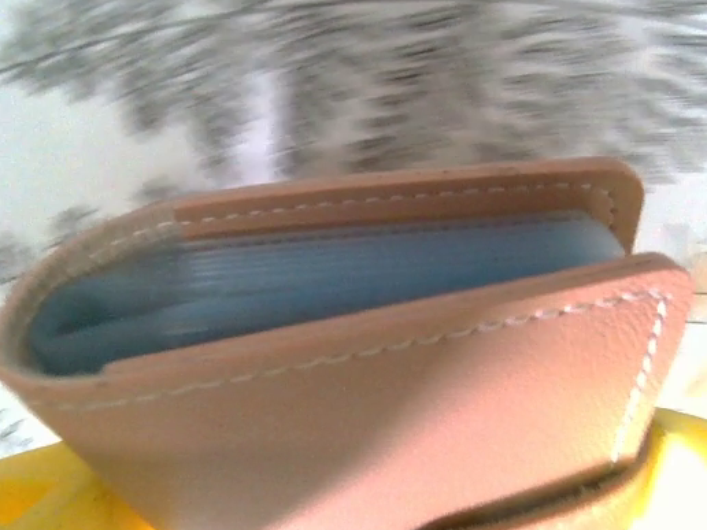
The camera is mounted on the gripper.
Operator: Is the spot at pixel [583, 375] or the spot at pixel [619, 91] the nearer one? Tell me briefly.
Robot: The spot at pixel [583, 375], by the look of it.
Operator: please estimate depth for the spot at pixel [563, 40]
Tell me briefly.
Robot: Somewhere near 8.7 cm.
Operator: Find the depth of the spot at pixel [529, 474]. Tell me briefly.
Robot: 6.9 cm or so.
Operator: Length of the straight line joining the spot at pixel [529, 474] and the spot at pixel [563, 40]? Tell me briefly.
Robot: Close to 6.9 cm.
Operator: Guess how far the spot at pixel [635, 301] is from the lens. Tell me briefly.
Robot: Around 5.3 cm.
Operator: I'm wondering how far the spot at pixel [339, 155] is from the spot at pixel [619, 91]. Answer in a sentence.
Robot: My estimate is 5.2 cm.
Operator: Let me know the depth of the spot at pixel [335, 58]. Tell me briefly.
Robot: Around 8.8 cm.
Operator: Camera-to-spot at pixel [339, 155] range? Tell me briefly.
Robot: 9.5 cm or so.
